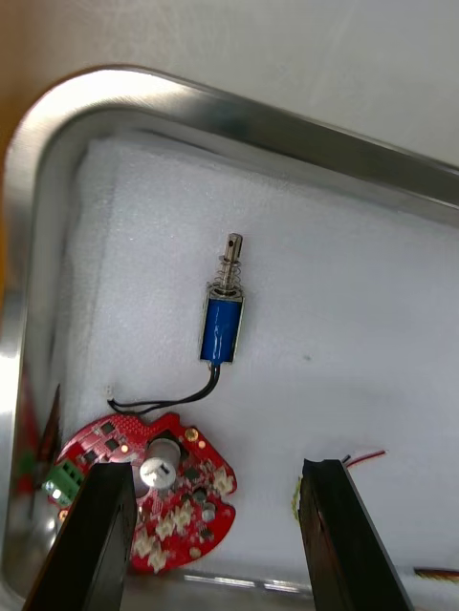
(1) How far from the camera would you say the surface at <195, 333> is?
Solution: 163mm
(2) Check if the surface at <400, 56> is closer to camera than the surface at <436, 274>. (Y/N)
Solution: Y
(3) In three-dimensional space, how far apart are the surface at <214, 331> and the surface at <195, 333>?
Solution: 17mm
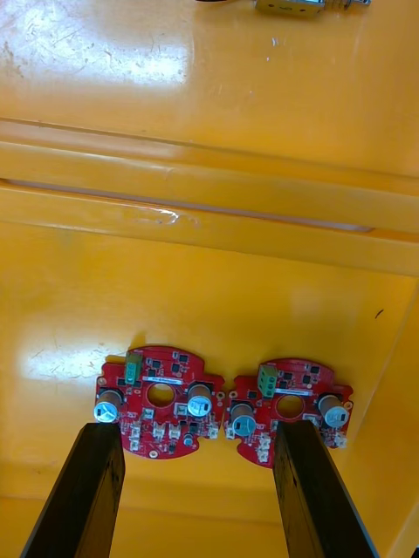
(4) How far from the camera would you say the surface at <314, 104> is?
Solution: 180mm
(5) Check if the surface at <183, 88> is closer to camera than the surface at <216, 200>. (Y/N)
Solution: N
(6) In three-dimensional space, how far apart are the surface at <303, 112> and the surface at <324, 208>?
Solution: 76mm
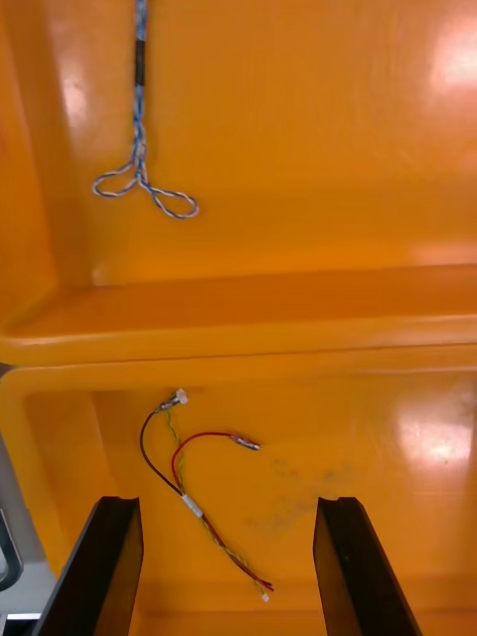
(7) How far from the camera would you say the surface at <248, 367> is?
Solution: 185mm
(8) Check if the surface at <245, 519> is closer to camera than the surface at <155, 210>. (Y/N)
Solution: N
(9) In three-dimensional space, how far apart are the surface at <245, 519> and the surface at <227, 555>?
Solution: 44mm
